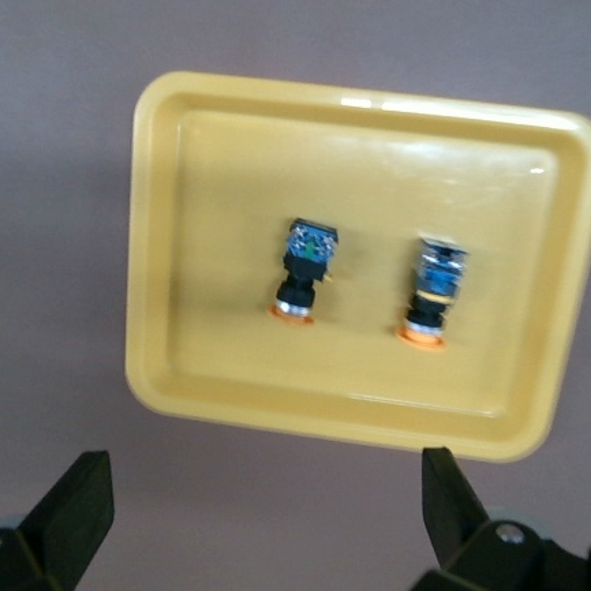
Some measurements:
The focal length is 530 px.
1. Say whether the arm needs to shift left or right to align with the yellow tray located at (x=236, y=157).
Left
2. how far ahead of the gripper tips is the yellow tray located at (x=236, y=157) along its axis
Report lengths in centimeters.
About 25.5cm
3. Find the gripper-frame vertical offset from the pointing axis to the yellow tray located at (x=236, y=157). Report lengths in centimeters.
Up by 11.4cm
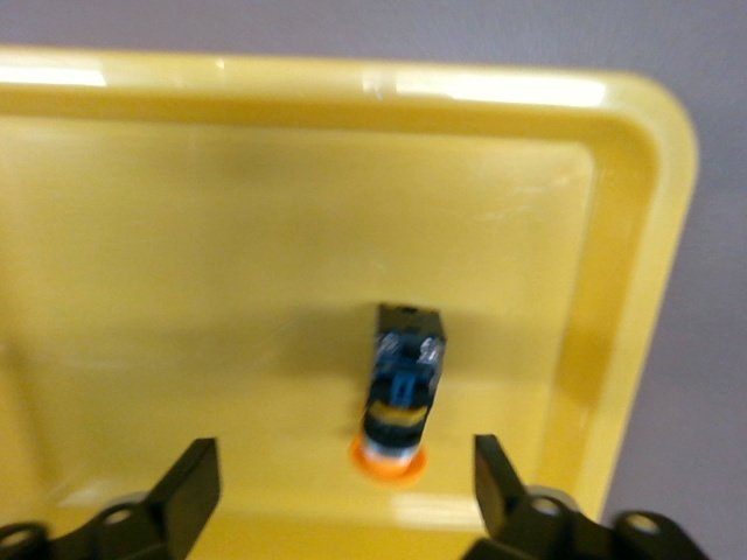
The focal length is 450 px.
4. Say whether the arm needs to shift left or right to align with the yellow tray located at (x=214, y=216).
Left
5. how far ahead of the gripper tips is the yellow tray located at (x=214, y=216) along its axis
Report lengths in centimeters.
About 5.2cm
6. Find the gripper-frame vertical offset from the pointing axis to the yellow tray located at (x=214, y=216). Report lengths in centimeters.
Up by 8.4cm
